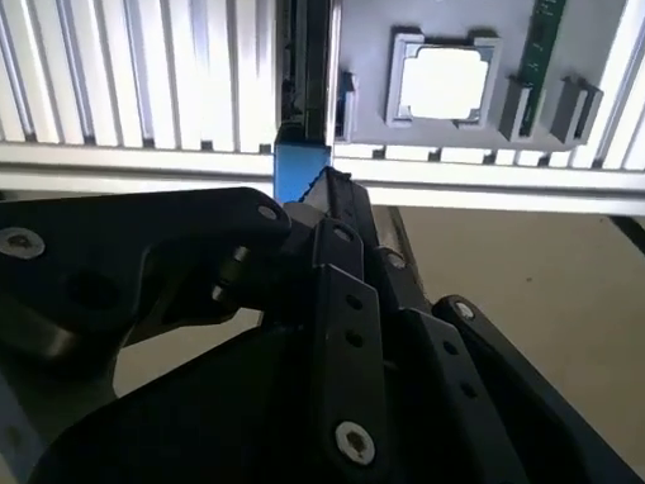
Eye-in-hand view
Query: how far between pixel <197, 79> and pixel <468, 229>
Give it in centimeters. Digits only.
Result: 110.0
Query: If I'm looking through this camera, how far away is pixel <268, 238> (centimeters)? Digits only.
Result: 10.8
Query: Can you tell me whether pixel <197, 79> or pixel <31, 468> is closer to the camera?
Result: pixel <31, 468>
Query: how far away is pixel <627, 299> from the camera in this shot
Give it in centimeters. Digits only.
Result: 144.5
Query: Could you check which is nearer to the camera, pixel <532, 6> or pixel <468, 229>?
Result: pixel <532, 6>
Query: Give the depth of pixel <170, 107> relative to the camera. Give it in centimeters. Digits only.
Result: 33.7
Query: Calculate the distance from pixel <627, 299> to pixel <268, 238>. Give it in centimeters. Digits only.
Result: 161.5
